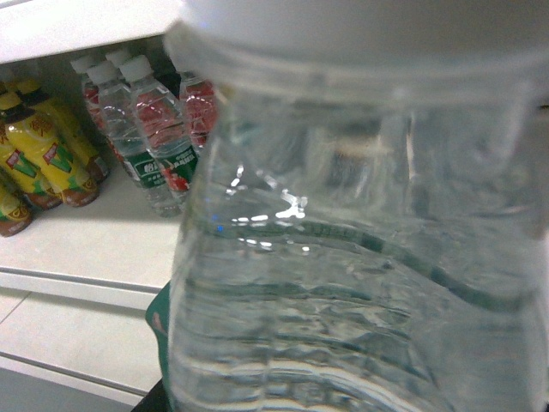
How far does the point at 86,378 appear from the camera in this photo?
53.6cm

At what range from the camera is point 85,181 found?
0.61 meters

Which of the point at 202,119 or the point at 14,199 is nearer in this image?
the point at 202,119

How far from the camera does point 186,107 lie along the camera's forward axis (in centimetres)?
37.6

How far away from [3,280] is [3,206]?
0.416ft

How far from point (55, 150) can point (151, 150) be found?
0.25m

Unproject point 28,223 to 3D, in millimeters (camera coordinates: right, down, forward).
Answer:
(-459, 17, 618)

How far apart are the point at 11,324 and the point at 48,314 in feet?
0.22

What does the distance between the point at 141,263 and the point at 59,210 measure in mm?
286

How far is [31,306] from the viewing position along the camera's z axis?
64.8cm

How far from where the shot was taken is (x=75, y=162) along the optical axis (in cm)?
59.4

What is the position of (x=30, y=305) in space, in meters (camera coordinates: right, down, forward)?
(-0.480, 0.176, 0.651)

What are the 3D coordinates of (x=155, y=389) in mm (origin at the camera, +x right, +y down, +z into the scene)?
(-33, 46, 89)

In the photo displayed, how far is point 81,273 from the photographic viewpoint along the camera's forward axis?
19.26 inches

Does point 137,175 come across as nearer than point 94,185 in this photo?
Yes

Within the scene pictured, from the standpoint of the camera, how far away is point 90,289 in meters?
0.47

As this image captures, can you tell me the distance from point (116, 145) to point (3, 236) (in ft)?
1.10

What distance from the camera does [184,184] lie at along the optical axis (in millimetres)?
453

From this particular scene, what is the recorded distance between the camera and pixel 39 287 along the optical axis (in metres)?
0.52

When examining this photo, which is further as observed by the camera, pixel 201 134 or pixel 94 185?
pixel 94 185

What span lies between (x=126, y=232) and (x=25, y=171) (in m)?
0.23
